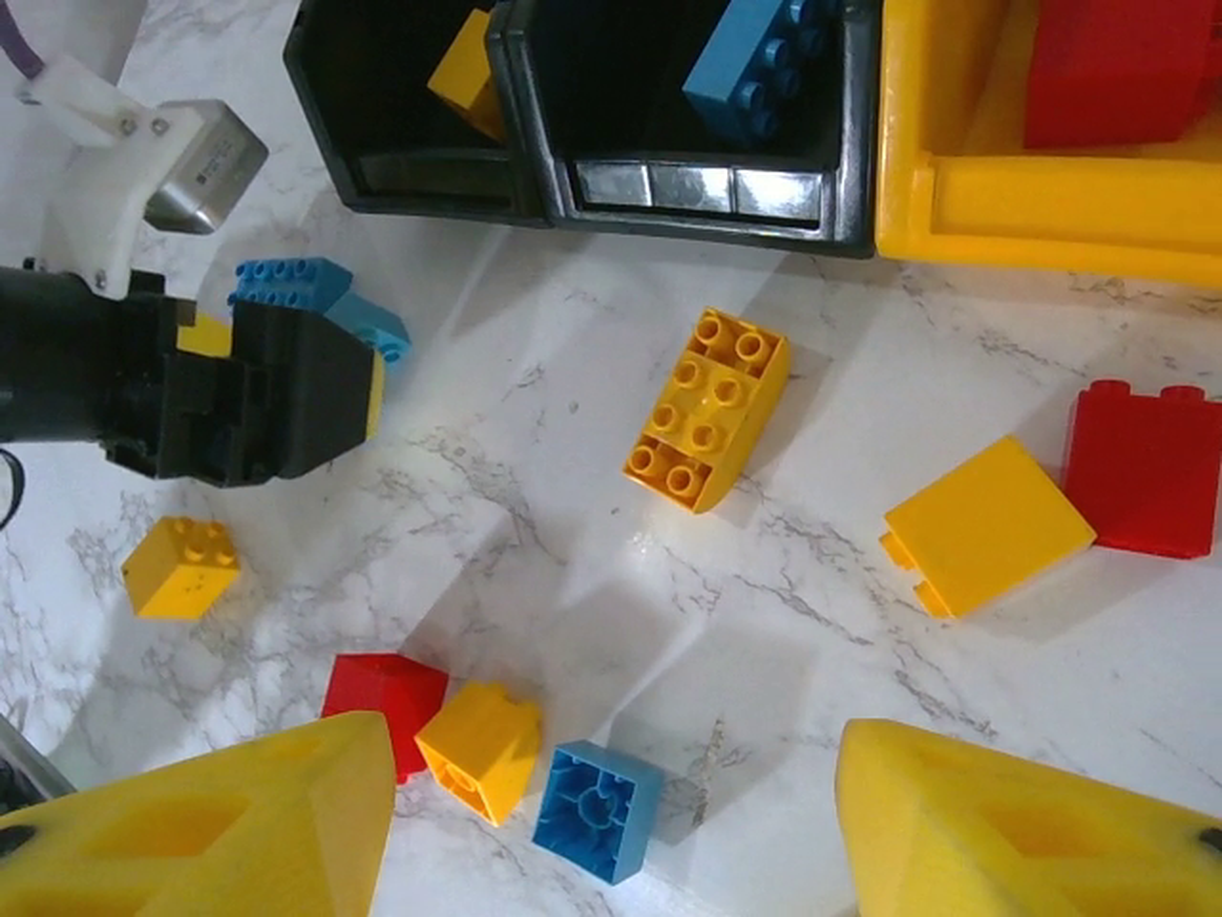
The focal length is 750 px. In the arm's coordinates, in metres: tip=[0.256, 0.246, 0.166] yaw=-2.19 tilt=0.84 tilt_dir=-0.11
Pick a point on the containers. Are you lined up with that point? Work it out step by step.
Containers: pixel (442, 182)
Going straight down, the gripper lands at: (865, 712)
Offset right in the picture ≈ -0.141 m
Offset up in the picture ≈ 0.204 m
Picture right, in the arm's axes = (cos(yaw), sin(yaw)) = (cos(-2.19), sin(-2.19)) = (-0.580, -0.814)
Picture up, in the arm's axes = (-sin(yaw), cos(yaw)) = (0.814, -0.580)
Move = offset right · picture right + offset up · picture up = -0.141 · (-0.580, -0.814) + 0.204 · (0.814, -0.580) = (0.248, -0.004) m
Goal = tip + move = (0.256, 0.246) + (0.248, -0.004) = (0.504, 0.242) m
Distance to move = √(0.248² + (-0.004)²) = 0.248 m
Lined up (within 0.02 m)? 0.248 ≥ 0.02, so no
